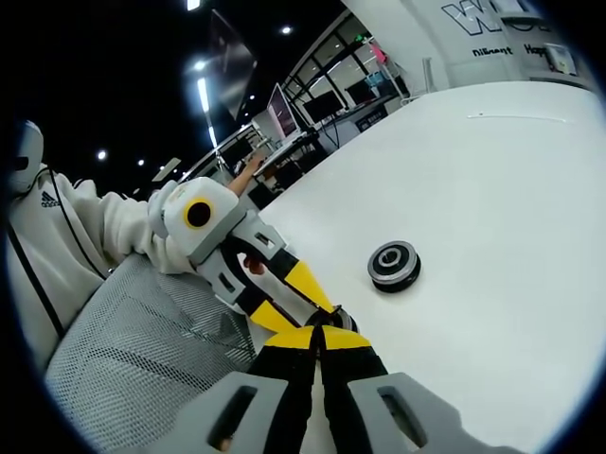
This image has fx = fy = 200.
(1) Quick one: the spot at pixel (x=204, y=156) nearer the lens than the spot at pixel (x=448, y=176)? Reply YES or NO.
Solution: NO
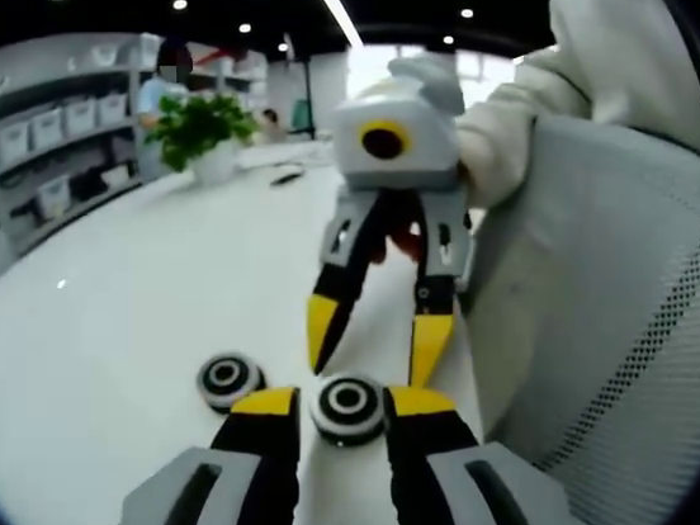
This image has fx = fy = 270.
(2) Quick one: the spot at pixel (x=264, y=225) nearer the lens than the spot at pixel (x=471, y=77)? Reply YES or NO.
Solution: YES
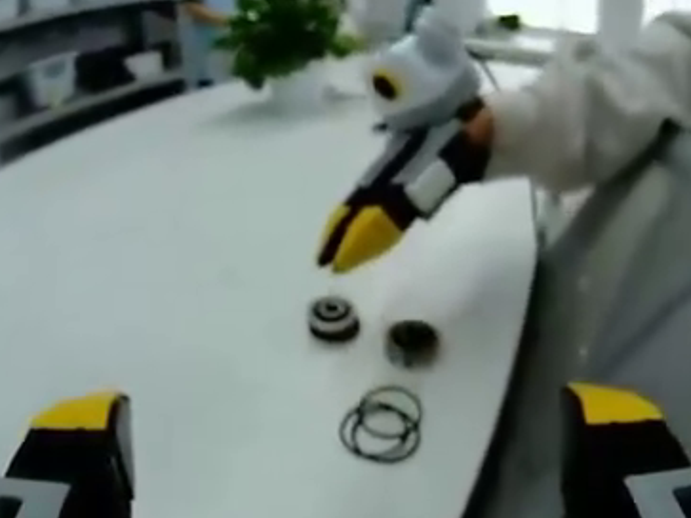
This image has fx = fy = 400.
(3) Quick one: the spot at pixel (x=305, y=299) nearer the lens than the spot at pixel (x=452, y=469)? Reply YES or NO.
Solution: NO
